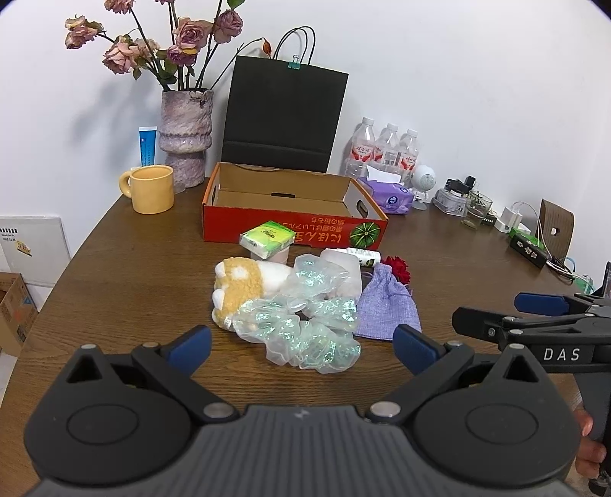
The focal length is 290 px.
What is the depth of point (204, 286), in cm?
38.9
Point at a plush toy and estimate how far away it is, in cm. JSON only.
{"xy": [237, 287], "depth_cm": 32.1}
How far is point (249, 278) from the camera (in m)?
0.338
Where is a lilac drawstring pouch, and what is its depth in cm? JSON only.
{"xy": [384, 308], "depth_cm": 40.0}
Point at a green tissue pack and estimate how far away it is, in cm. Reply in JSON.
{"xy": [267, 238], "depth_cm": 38.6}
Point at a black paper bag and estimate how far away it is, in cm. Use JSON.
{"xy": [283, 119], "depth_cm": 58.8}
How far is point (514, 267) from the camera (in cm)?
64.2
